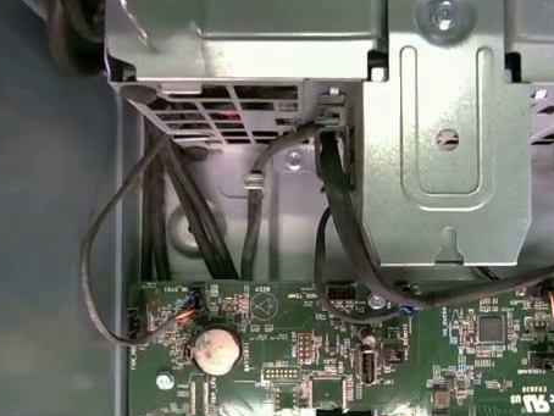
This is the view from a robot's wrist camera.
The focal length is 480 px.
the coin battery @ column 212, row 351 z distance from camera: 20.7 cm
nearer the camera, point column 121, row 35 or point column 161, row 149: Point column 121, row 35
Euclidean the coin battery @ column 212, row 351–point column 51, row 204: 9.0 cm
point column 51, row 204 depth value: 16.1 cm
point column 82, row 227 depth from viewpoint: 18.1 cm
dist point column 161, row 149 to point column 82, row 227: 5.7 cm
